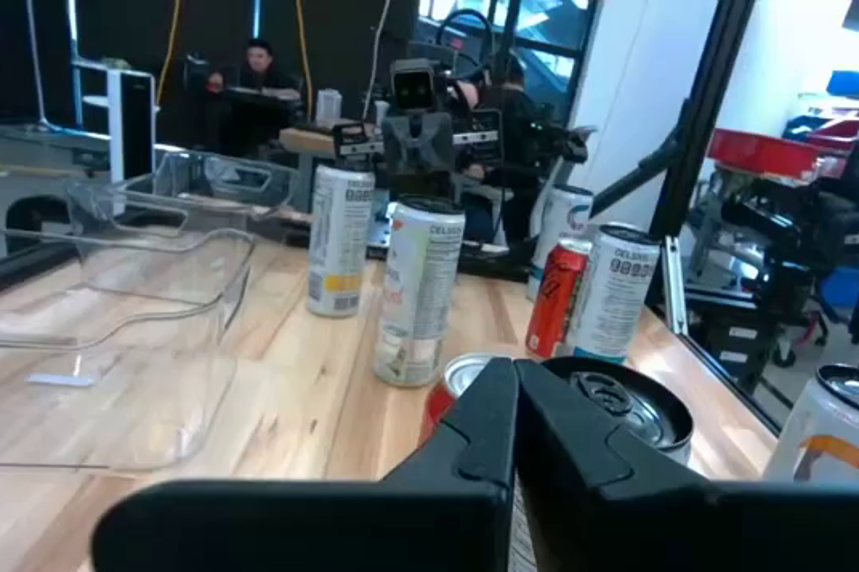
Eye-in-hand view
From the fingertips, the distance to the red can at (568, 257) comes to 40.2 cm.
Measured from the fingertips, the silver can at (343, 186) is 37.4 cm away.
